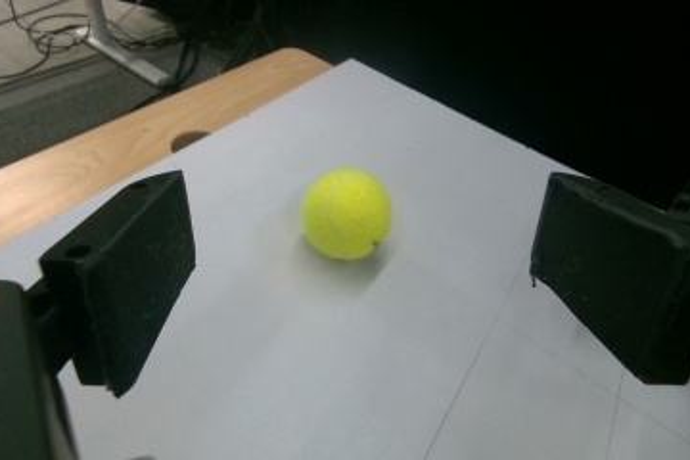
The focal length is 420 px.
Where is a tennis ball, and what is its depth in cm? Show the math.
Location: (347, 202)
Opposite edges: (301, 214), (391, 214)
Size in the image = 391 − 301 = 90 px
Real size ≈ 6.4 cm
Depth = focal length × real size / size in the image = 420 × 6.4 / 90 = 29.9 cm
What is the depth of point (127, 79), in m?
1.618
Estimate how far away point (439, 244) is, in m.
0.353
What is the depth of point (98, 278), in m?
0.066
